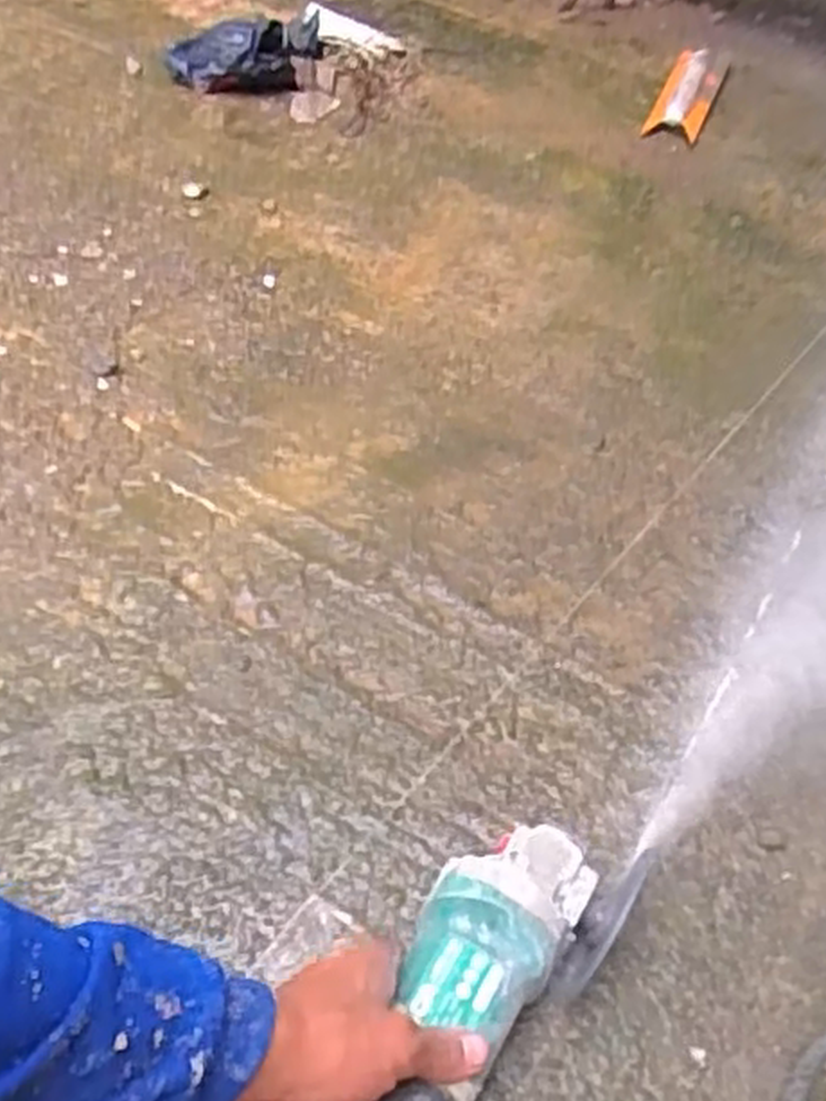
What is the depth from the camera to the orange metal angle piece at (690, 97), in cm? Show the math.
Edge pixels: (640, 134), (727, 59)
Actual span across the line of sight ≈ 12.9 cm
Span in pixels = √((727 − 640)² + (134 − 59)²) = 115 px
Focal length ≈ 1010 px
Depth = focal length × actual span / span in pixels = 1010 × 12.9 / 115 = 113.3 cm
